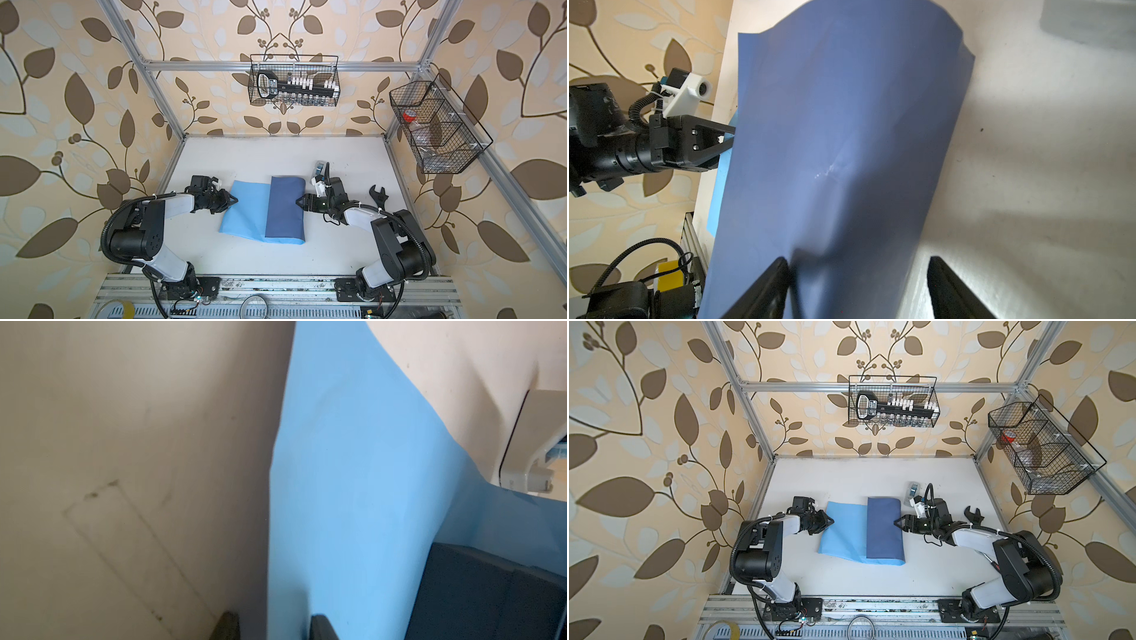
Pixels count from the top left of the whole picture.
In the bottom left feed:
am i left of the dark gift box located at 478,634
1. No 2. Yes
2. Yes
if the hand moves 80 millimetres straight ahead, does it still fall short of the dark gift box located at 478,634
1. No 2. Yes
1. No
